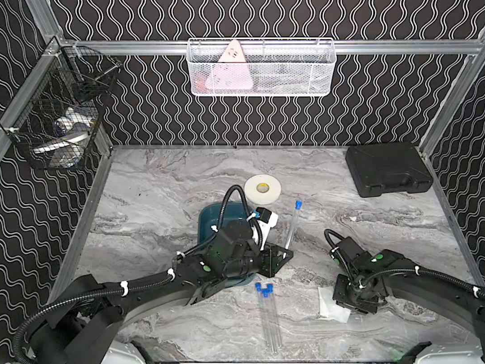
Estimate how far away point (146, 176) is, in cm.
114.8
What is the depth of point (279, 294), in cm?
89.5
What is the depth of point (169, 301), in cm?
55.6
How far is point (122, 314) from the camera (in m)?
0.461
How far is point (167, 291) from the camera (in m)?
0.542
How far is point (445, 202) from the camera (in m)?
1.143
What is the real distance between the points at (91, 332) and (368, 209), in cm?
87.4
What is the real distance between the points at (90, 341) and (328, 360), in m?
0.580
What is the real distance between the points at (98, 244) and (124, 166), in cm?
31.3
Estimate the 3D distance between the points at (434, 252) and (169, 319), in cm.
76.1
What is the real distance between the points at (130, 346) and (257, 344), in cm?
31.5
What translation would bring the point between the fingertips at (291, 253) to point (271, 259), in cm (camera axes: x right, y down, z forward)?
-5.3, -0.7, -9.4
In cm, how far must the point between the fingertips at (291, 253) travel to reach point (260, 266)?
11.3
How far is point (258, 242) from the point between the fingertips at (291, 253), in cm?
13.8
